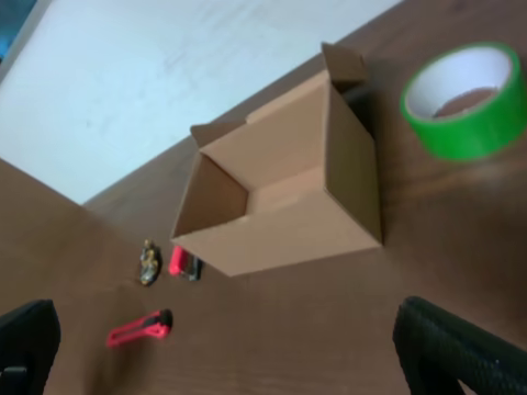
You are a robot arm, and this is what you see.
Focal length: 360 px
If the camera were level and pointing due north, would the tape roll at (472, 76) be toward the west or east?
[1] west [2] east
[2]
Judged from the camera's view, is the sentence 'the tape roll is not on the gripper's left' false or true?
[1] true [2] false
[1]
